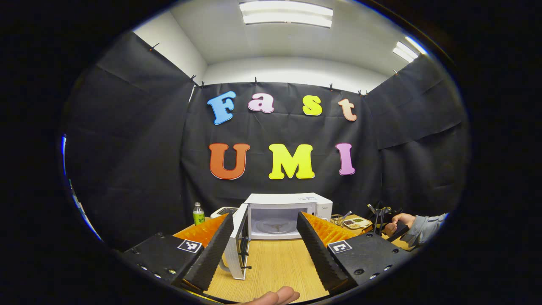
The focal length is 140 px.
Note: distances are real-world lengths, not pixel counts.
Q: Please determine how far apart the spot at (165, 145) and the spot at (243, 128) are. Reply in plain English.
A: They're about 58.6 centimetres apart.
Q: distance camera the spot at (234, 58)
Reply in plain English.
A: Roughly 168.3 centimetres from the viewpoint.
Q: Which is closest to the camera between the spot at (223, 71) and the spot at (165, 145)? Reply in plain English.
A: The spot at (165, 145) is the nearer one.
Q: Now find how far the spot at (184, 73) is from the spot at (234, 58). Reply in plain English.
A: It's about 135.5 centimetres.
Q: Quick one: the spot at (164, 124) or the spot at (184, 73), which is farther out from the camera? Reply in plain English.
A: The spot at (184, 73), I'd say.
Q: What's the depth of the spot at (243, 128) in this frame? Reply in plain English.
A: I'd estimate 99.3 centimetres.
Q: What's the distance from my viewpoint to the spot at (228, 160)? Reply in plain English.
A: About 91.3 centimetres.
